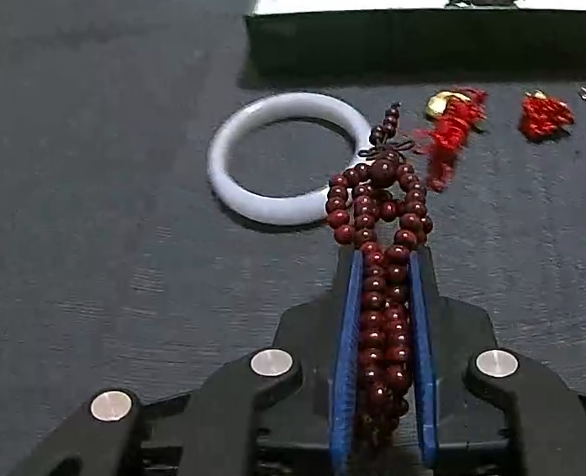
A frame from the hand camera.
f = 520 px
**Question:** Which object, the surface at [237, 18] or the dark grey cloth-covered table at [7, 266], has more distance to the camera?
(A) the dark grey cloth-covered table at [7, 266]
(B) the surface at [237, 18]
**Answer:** B

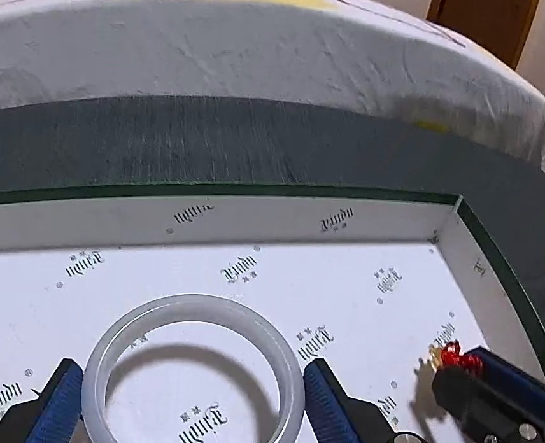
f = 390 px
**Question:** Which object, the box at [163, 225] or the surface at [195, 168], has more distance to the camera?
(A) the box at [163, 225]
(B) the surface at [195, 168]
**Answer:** B

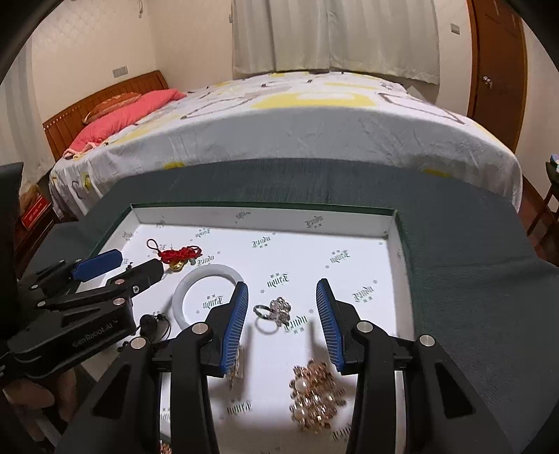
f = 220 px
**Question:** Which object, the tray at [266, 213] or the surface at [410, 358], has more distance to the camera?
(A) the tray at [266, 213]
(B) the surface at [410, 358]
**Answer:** A

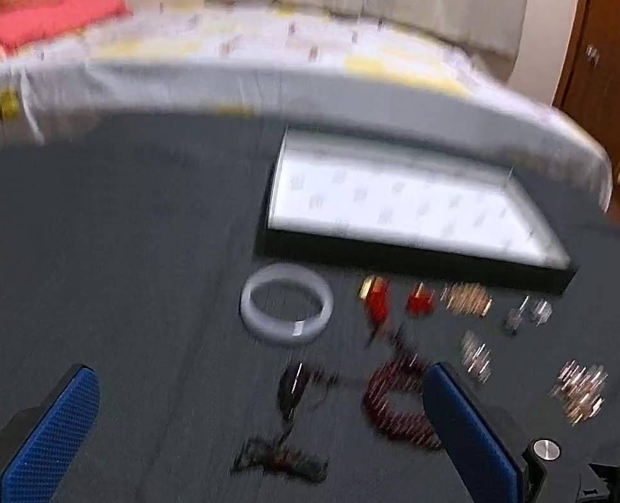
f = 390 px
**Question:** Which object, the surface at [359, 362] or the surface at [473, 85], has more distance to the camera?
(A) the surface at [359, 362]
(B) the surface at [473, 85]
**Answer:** B

